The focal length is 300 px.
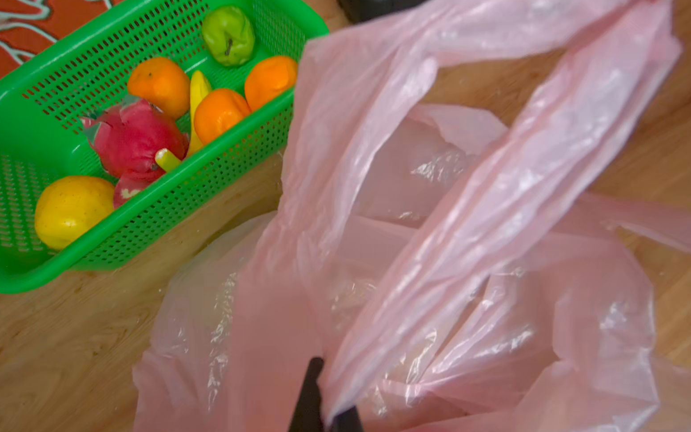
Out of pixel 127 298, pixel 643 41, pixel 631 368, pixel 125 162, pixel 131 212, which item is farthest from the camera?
pixel 127 298

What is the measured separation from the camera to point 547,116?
0.07 m

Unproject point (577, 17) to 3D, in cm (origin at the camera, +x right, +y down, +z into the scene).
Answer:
(5.4, -4.4, 7.3)

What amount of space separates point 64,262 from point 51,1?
1.104ft

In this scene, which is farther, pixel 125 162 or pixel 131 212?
pixel 125 162

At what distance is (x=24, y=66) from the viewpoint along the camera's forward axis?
0.31m

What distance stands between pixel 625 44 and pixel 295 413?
10.6 cm

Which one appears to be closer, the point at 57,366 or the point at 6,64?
the point at 57,366

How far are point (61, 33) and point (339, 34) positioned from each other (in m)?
0.49

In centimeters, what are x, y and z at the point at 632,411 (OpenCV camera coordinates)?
(15.8, 10.1, 18.3)

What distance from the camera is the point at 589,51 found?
0.07 metres

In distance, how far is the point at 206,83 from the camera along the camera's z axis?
1.161 feet

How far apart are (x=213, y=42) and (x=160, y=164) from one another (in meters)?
0.19

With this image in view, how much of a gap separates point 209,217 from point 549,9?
33.6cm

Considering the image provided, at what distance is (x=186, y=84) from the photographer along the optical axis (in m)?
0.37

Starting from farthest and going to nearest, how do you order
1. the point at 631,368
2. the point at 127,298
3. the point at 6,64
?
the point at 6,64
the point at 127,298
the point at 631,368

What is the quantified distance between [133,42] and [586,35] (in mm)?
468

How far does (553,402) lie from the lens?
205 millimetres

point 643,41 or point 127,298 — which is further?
point 127,298

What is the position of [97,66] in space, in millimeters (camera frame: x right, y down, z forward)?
(-316, -178, 349)

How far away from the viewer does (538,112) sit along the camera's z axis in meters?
0.07

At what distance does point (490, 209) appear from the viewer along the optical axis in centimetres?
7.1

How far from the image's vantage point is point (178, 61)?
0.40 meters
